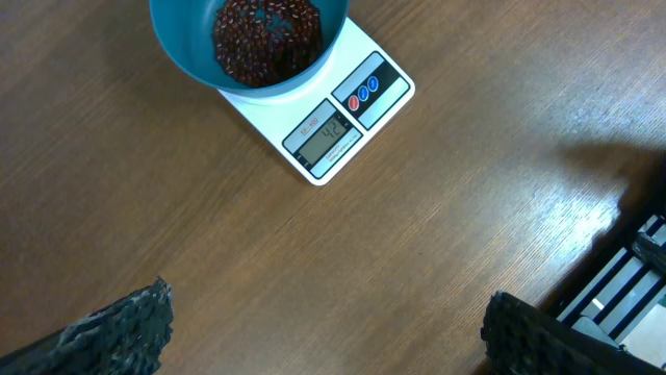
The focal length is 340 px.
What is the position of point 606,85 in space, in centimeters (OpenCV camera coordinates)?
(30.3, -11.4, 37.2)

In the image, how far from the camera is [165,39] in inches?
11.08

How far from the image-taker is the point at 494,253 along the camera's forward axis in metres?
0.358

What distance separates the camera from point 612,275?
1.109ft

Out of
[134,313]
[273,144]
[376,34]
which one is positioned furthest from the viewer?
[376,34]

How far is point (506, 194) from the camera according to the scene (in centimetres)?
36.3

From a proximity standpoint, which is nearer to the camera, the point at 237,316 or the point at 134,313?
the point at 134,313

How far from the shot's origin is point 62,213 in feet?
1.214

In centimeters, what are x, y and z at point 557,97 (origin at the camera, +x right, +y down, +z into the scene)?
(24.8, -10.1, 37.2)

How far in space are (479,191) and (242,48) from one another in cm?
28.8

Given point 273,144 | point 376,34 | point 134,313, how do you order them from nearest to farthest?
point 134,313 < point 273,144 < point 376,34

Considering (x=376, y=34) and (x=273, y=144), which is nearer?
(x=273, y=144)

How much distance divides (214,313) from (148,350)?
0.299 m

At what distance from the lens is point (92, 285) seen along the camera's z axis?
0.362 m

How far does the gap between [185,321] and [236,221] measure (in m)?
0.118

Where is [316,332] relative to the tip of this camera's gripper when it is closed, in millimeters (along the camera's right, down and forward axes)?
(-17, 118, 258)

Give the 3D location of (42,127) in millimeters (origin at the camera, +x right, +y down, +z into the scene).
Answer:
(-332, -69, 379)

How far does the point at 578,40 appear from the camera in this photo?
0.377 m

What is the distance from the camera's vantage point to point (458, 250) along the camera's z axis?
1.177ft

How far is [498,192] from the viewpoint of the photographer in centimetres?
36.4

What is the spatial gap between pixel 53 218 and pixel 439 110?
443mm

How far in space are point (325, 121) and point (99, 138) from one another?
0.257 metres

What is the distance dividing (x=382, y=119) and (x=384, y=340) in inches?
9.11

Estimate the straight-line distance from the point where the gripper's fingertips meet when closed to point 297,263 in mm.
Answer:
272

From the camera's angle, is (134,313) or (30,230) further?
(30,230)

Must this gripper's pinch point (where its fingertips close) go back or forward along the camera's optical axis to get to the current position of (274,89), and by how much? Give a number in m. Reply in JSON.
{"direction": "forward", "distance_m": 0.180}

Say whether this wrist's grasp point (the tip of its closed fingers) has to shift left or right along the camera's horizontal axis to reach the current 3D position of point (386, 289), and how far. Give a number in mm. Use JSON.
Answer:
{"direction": "right", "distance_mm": 56}
